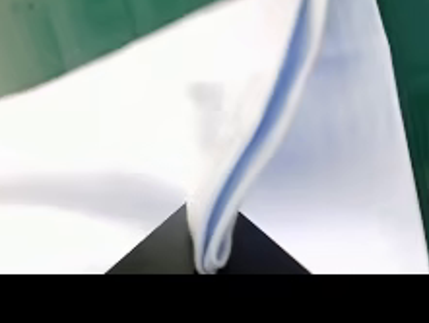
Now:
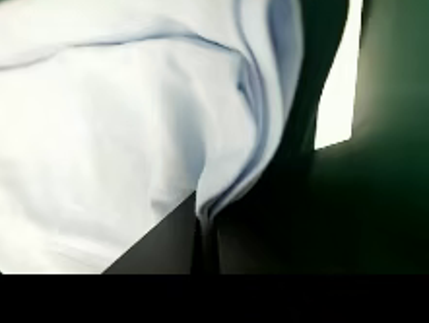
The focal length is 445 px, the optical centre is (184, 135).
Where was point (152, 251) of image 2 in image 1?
on the gripper
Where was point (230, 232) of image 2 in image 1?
on the gripper
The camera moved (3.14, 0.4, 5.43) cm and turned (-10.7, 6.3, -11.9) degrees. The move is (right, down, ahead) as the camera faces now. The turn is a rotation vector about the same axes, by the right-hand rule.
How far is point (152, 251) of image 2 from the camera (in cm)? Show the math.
Same point in image 1: it moves with the camera, so can't triangulate
Depth ~ 13.9 cm
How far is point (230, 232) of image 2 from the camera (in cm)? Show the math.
Same point in image 1: it moves with the camera, so can't triangulate
Depth ~ 15.5 cm
